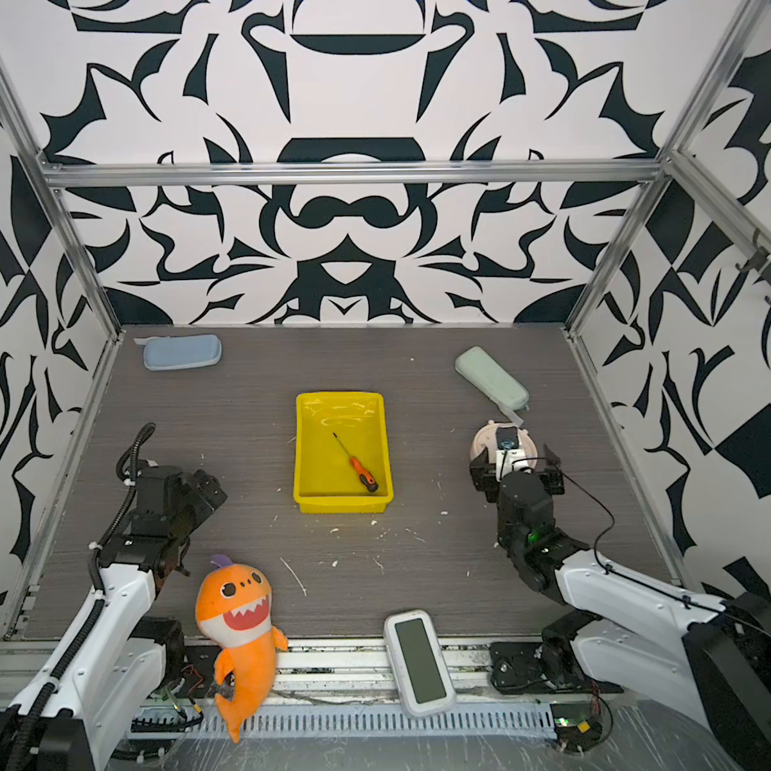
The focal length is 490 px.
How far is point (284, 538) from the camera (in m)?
0.898
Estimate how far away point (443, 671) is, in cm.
71.3
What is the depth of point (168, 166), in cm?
95.5
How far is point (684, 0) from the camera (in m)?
0.759
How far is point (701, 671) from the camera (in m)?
0.438
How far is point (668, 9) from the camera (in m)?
0.763
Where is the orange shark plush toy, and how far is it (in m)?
(233, 602), 0.741 m
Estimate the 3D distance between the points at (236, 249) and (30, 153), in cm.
42.1
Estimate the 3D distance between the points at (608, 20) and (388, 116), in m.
0.367
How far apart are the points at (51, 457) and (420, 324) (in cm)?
91.8
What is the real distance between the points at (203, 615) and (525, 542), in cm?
48.1
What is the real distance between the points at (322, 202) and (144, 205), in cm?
37.9
